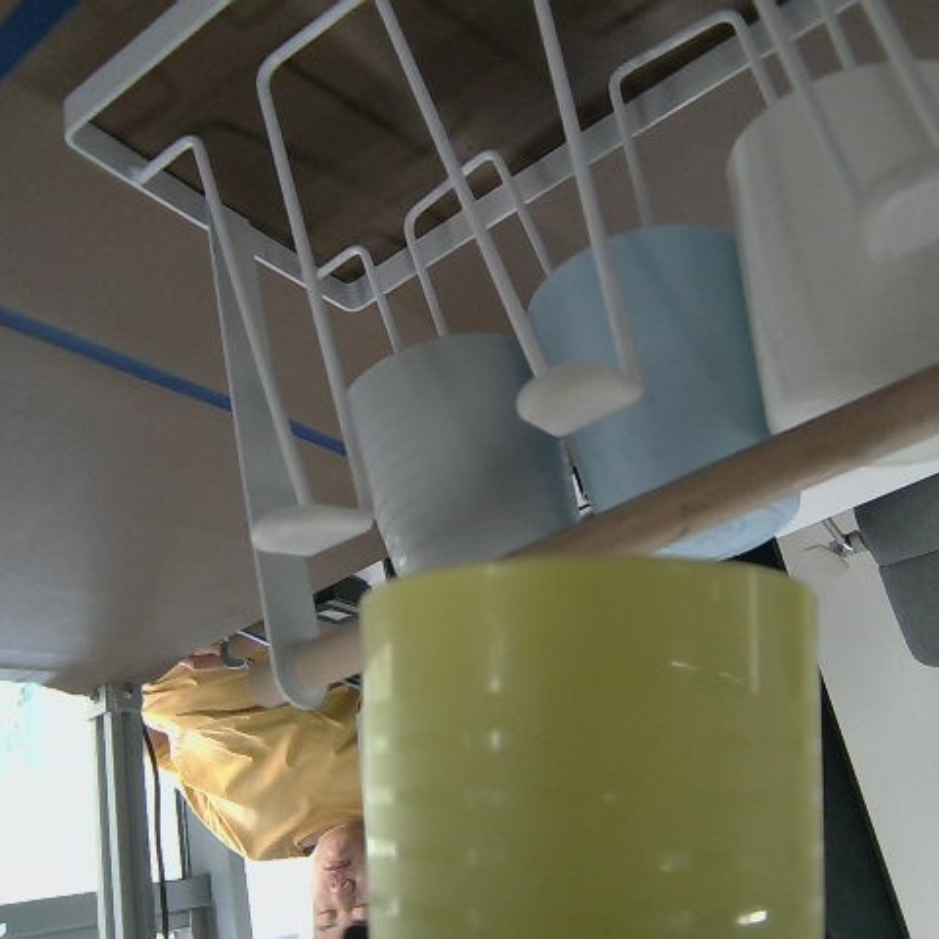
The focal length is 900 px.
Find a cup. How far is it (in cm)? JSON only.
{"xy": [589, 728], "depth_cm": 10.1}
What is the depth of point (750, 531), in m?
0.257
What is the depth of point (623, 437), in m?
0.250
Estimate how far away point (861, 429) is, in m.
0.182
